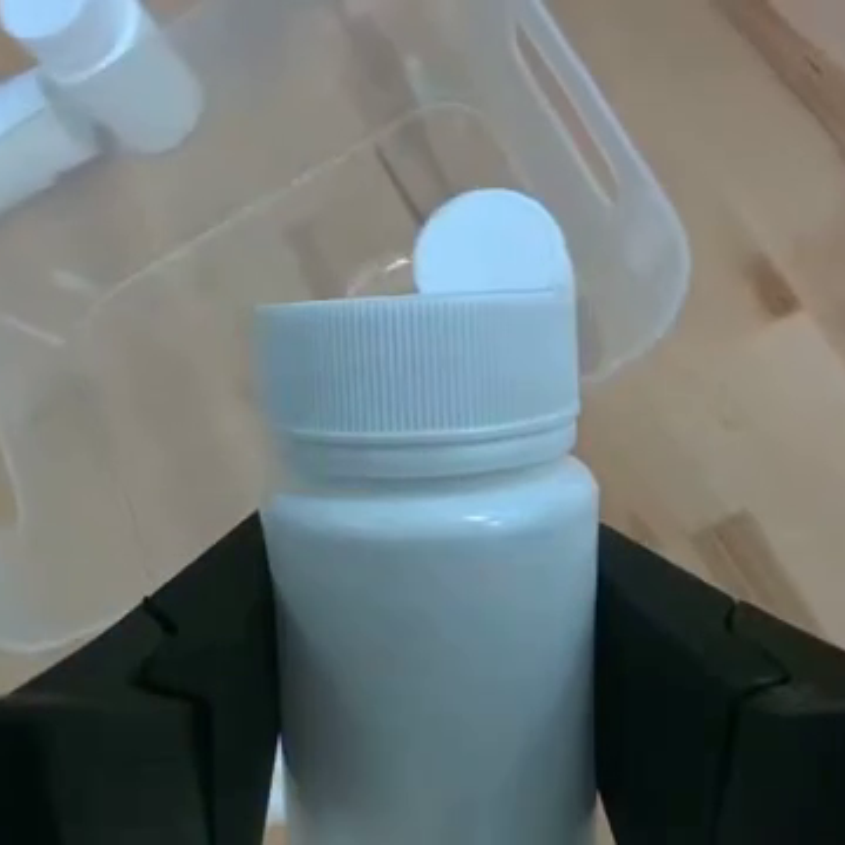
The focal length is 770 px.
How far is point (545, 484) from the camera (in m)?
0.07
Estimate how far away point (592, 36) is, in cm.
26.0
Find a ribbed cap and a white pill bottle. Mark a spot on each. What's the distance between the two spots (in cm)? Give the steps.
Ribbed cap: pixel (395, 372), depth ≈ 6.8 cm
White pill bottle: pixel (430, 508), depth ≈ 7.0 cm
Offset across the image ≈ 1.3 cm
Depth offset = 7.0 − 6.8 = 0.2 cm
Total distance = √(offset across the image² + depth offset²) = √(1.3² + 0.2²) = 1.3 cm
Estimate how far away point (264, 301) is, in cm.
27.6
